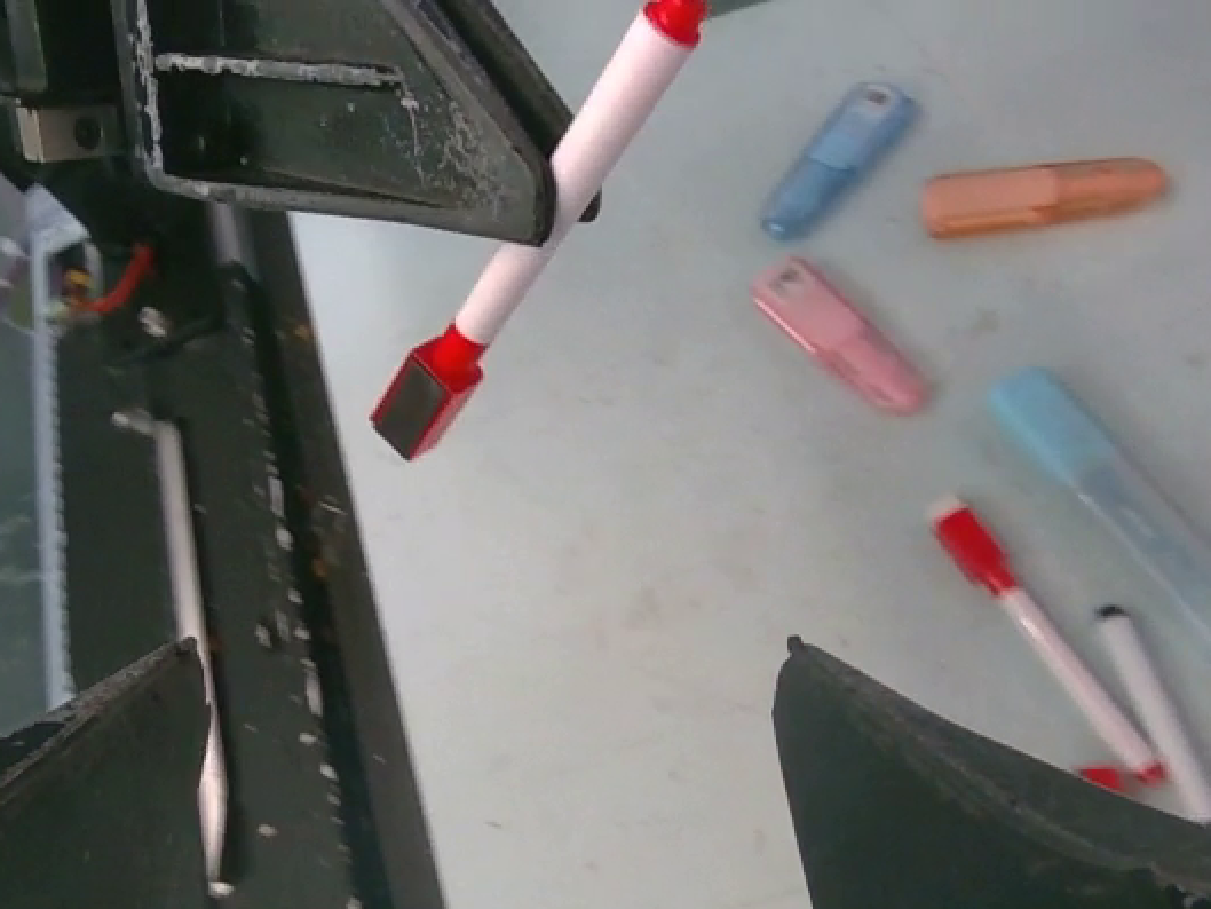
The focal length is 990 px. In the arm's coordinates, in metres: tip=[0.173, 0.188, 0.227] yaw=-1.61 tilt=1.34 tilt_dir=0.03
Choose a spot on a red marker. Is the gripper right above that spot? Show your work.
Red marker: pixel (440, 372)
Going straight down, the gripper lands at: (690, 857)
Offset right in the image ≈ -0.016 m
Offset up in the image ≈ 0.068 m
Image right, in the arm's axes = (cos(yaw), sin(yaw)) = (cos(-1.61), sin(-1.61)) = (-0.039, -0.999)
Image up, in the arm's axes = (-sin(yaw), cos(yaw)) = (0.999, -0.039)
Move = offset right · image right + offset up · image up = -0.016 · (-0.039, -0.999) + 0.068 · (0.999, -0.039) = (0.069, 0.013) m
New position = tip + move = (0.173, 0.188) + (0.069, 0.013) = (0.242, 0.201) m
Distance to move = √(0.069² + 0.013²) = 0.070 m
Lined up (within 0.02 m)? 0.070 ≥ 0.02, so no
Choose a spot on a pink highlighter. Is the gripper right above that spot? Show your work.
Pink highlighter: pixel (797, 298)
Going straight down, the gripper lands at: (690, 857)
Offset right in the image ≈ 0.064 m
Offset up in the image ≈ 0.212 m
Image right, in the arm's axes = (cos(yaw), sin(yaw)) = (cos(-1.61), sin(-1.61)) = (-0.039, -0.999)
Image up, in the arm's axes = (-sin(yaw), cos(yaw)) = (0.999, -0.039)
Move = offset right · image right + offset up · image up = 0.064 · (-0.039, -0.999) + 0.212 · (0.999, -0.039) = (0.209, -0.072) m
New position = tip + move = (0.173, 0.188) + (0.209, -0.072) = (0.382, 0.116) m
Distance to move = √(0.209² + (-0.072)²) = 0.221 m
Lined up (within 0.02 m)? 0.221 ≥ 0.02, so no
